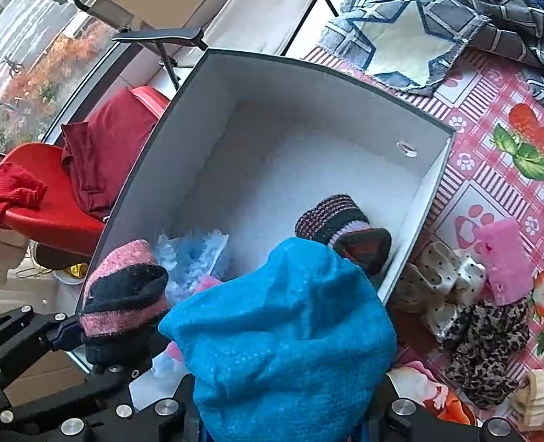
**Need depth of the spot at pixel (226, 317) from the camera.
a) 8 cm
b) 13 cm
c) 5 cm
d) 3 cm**
a

**In this image, which is closer: the spot at pixel (338, 40) or the spot at pixel (116, 304)?
a) the spot at pixel (338, 40)
b) the spot at pixel (116, 304)**
b

**What depth does the camera see the spot at pixel (284, 326) at?
a) 4 cm
b) 8 cm
c) 2 cm**
b

